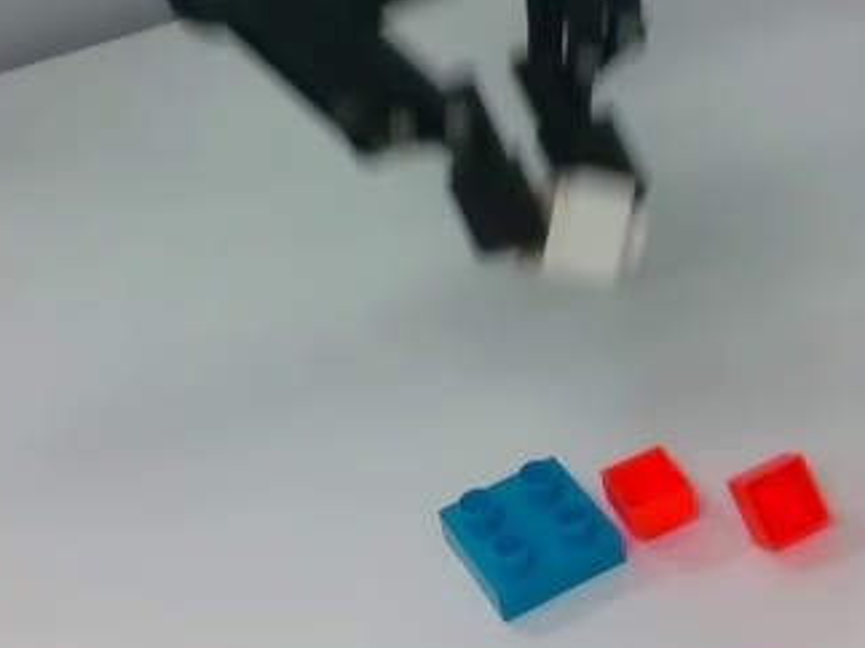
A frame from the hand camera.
The small white block at pixel x=603, y=204 — depth, in cm? A rough figure will do. Use a full sentence. Answer: The camera sees the small white block at pixel x=603, y=204 at a depth of 35 cm.
How wide must the gripper open to fit around the blue block at pixel x=531, y=534, in cm? A rough figure will do. Use a full sentence. Answer: The blue block at pixel x=531, y=534 measures 3 cm across.
How far is the blue block at pixel x=531, y=534 from where the picture was taken, in cm? A rough figure will do. Use a full sentence. Answer: The camera is separated from the blue block at pixel x=531, y=534 by 37 cm.
